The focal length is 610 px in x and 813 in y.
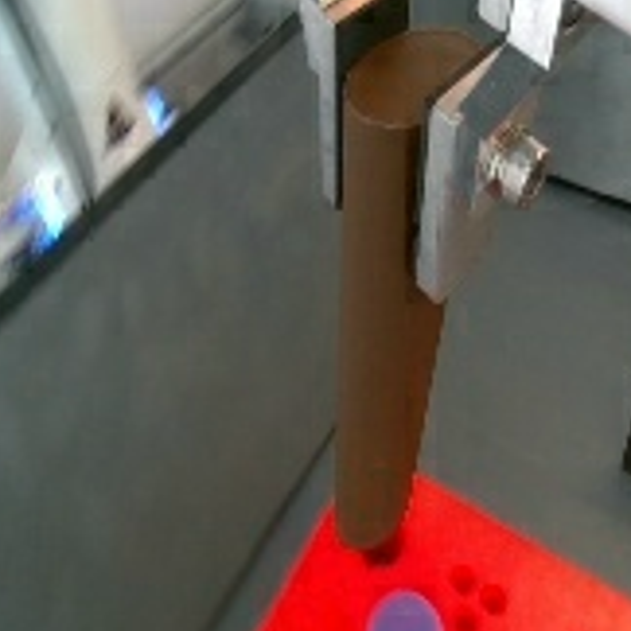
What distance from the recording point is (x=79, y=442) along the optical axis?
414mm

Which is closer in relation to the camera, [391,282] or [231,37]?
[391,282]

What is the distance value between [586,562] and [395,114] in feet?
1.223

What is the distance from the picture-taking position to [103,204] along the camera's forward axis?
45.5 cm

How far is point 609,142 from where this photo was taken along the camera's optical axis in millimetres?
597

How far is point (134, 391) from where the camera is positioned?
436 millimetres

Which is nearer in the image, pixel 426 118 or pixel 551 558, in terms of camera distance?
pixel 426 118

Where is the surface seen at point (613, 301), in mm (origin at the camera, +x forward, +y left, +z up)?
(533, -270, 9)

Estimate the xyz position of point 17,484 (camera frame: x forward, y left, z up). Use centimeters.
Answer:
(39.2, 18.6, -8.0)

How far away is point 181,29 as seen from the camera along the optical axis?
1063 mm

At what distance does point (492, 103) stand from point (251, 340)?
388mm

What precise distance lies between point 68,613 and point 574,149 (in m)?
0.550

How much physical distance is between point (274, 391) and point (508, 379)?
0.197m

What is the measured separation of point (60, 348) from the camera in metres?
0.417

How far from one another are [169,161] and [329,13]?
37.1cm

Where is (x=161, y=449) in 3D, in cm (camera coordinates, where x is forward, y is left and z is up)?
(43.8, 10.8, -7.1)

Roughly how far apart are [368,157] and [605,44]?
1.913 feet

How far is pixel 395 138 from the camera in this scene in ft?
0.404

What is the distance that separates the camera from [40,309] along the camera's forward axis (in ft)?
1.363

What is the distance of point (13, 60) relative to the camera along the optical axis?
0.562m

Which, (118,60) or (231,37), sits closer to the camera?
(118,60)

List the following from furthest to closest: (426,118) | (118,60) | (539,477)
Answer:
(118,60) → (539,477) → (426,118)

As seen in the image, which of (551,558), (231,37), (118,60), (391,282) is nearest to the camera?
(391,282)
